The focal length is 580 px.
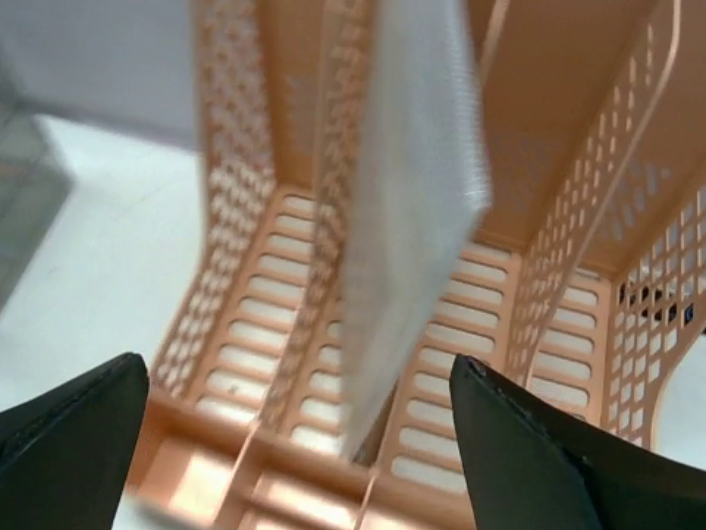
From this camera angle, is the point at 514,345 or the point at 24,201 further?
the point at 24,201

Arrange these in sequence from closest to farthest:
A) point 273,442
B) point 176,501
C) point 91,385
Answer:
point 91,385 → point 273,442 → point 176,501

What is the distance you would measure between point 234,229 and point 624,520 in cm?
42.5

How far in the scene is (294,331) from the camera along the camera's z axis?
454 mm

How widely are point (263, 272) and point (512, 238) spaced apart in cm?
22.3

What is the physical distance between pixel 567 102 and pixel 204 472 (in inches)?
14.25

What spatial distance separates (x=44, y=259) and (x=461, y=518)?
0.422 m

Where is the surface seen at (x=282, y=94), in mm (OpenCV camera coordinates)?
(-56, -134, 461)

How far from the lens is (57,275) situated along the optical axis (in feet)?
1.662

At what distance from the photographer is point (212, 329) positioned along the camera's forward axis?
1.537ft

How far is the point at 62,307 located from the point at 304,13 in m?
0.316

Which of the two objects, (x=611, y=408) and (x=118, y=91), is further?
(x=118, y=91)

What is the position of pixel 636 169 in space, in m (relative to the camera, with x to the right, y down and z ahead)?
(0.197, -0.066, 0.414)

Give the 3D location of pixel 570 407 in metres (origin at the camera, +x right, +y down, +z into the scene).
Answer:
(0.169, 0.111, 0.450)

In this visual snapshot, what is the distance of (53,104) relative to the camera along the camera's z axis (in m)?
0.608

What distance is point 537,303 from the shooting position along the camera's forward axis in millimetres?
421

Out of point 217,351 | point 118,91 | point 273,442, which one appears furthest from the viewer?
point 118,91

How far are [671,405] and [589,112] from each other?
0.811 feet

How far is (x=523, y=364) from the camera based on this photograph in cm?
40.6

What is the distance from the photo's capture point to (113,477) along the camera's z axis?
0.123 m

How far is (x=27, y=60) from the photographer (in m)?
0.563

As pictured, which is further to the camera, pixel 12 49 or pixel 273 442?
pixel 12 49

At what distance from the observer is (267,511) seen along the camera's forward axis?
0.390 metres
